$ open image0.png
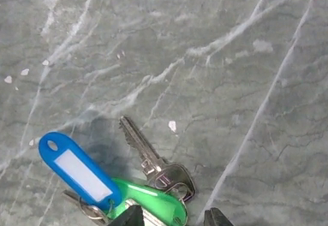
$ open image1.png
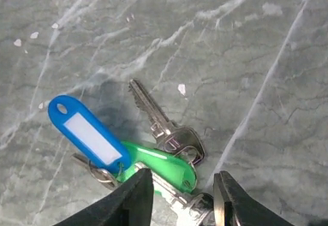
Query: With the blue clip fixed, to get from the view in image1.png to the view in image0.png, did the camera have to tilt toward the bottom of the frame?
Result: No.
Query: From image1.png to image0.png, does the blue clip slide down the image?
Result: Yes.
